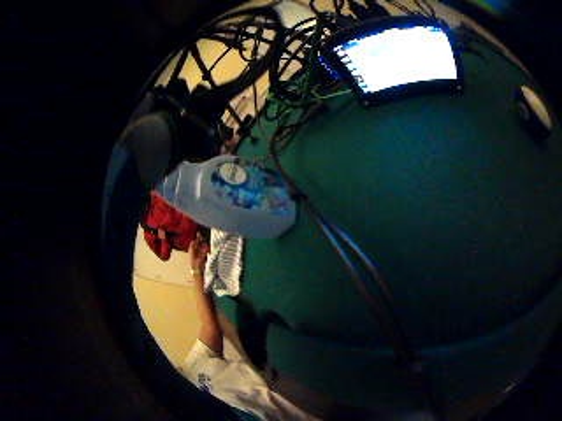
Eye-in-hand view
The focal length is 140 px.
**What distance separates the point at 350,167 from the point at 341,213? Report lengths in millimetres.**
51 mm.

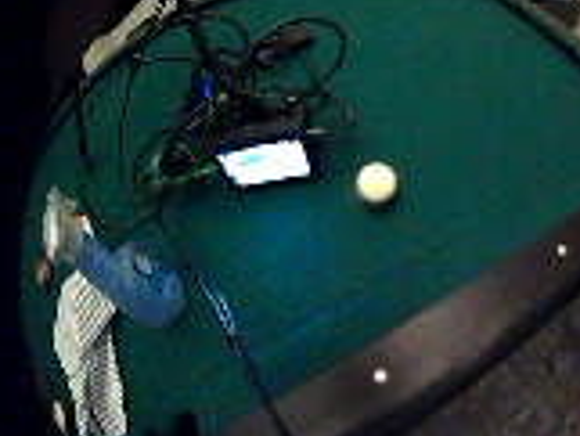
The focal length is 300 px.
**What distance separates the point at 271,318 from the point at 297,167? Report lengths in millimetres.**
192 mm.

